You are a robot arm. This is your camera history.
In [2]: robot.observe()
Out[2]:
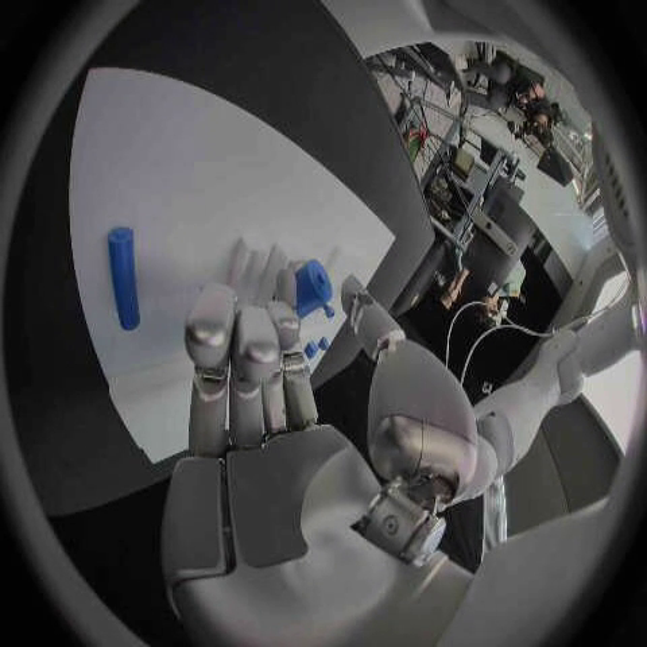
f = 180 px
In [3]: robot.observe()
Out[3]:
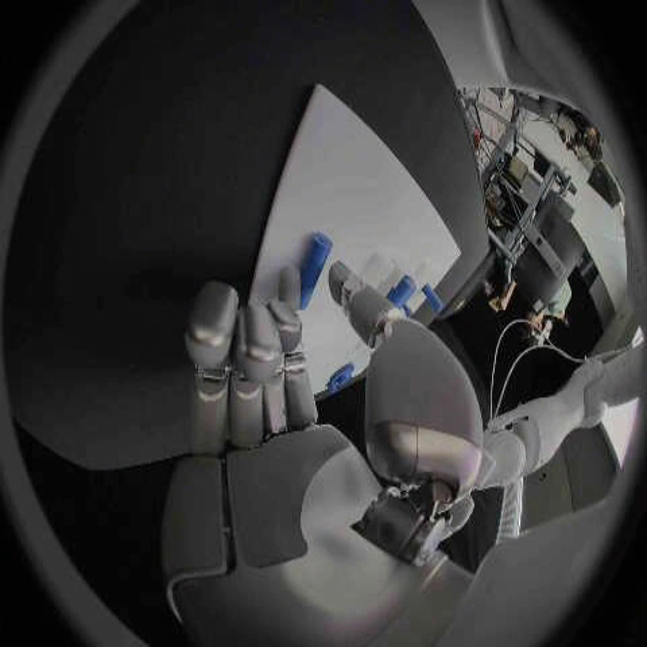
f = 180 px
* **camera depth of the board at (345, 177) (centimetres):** 9.8
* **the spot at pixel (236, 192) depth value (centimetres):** 8.3
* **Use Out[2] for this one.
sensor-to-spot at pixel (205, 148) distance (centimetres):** 6.7
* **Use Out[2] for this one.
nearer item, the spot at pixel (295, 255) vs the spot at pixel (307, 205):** spot at pixel (307, 205)
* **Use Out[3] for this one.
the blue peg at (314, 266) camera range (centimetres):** 11.7
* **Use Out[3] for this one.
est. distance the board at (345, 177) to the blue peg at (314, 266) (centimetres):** 5.1
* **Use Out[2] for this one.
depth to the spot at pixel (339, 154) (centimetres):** 12.3
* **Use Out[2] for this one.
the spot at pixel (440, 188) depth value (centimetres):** 91.2
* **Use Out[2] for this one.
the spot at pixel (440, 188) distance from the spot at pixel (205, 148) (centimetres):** 136.8
